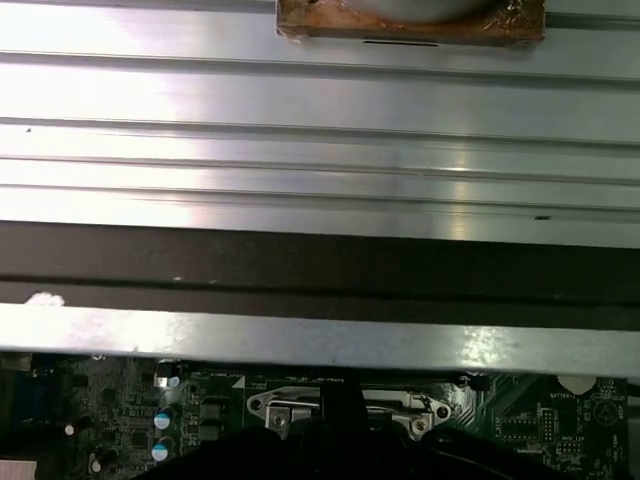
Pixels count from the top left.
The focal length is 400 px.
Prompt: From where this photo was taken, how far away is the point at (18, 115), in inches? Round it.
Response: Maybe 9 in.

Prompt: whats closer to the camera the point at (258, 77) or the point at (138, 439)
Response: The point at (138, 439) is closest.

Prompt: What is the depth value of the point at (100, 143), in inches? Round it.
Response: Its depth is about 9 in.

Prompt: Which is farther from the spot the photo was taken from, the point at (71, 86) or the point at (587, 392)?
Response: That would be the point at (71, 86).

Prompt: What depth would a depth sensor at the camera report for the point at (603, 36), in inches? Round it.
Response: Roughly 9 in.

Prompt: Please determine how far apart the point at (100, 143) and the point at (258, 77) are. Answer in inches. Round it.
Response: It's about 4 in.

